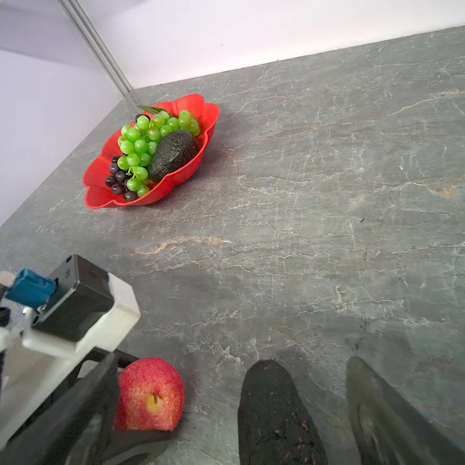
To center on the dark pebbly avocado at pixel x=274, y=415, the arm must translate right.
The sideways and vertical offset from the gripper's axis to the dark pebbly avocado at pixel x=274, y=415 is 2.7 centimetres to the right and 7.9 centimetres down.
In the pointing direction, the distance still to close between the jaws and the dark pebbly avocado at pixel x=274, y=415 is 2.9 centimetres.
